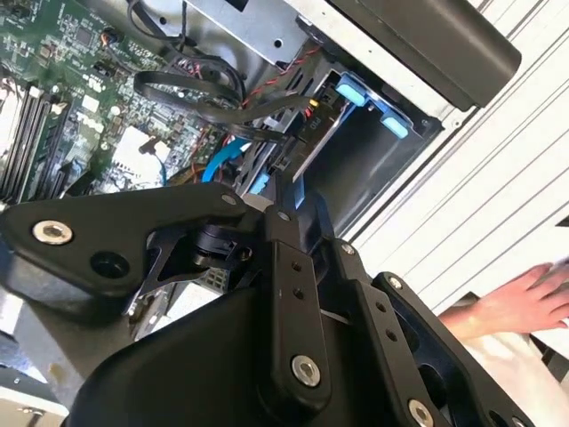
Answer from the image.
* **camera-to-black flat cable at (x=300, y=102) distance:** 19.0cm
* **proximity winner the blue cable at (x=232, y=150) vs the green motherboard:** the blue cable
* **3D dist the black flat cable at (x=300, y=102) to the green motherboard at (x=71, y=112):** 26.1cm
